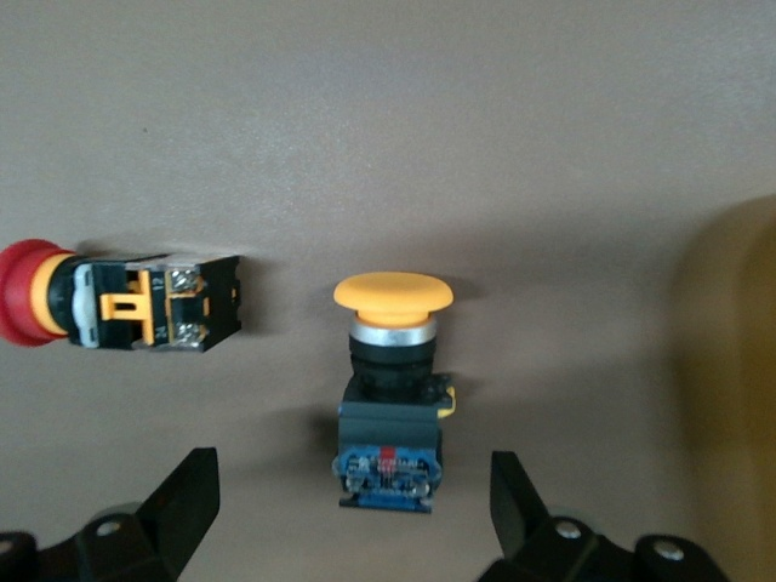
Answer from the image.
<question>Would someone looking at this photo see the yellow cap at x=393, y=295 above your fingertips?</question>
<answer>yes</answer>
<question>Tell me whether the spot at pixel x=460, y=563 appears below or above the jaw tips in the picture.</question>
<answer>below</answer>
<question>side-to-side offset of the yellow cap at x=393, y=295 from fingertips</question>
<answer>right: 1.1cm</answer>
